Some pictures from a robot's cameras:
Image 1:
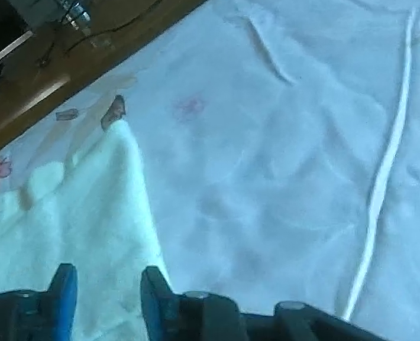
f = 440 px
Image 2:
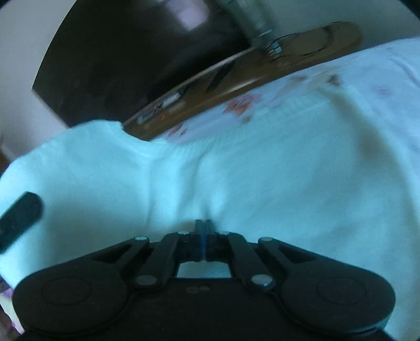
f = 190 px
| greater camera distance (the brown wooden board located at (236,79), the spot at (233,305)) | brown wooden board located at (236,79) |
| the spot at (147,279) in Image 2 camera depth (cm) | 6 |
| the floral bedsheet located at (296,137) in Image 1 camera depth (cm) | 25 |
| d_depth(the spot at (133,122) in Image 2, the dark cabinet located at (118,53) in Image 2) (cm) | 31 |
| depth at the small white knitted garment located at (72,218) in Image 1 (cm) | 27 |
